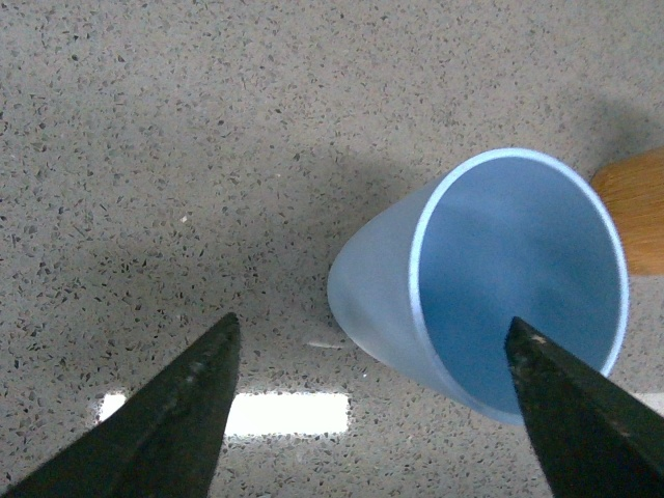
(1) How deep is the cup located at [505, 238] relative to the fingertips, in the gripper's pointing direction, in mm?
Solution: Approx. 62 millimetres.
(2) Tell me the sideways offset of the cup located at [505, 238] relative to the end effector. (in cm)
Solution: Close to 5.7 centimetres right.
